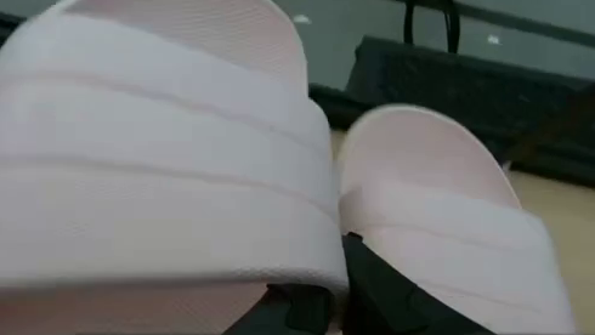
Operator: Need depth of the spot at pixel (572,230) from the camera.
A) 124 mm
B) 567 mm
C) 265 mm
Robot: C
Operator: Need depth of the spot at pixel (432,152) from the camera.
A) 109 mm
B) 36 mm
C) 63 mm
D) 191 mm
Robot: D
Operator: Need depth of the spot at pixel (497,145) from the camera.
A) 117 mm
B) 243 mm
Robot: B
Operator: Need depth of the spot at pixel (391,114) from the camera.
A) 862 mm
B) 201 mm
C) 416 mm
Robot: B
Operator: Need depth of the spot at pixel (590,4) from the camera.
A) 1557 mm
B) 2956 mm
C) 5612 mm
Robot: A
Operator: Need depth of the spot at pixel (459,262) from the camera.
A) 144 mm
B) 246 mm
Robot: A
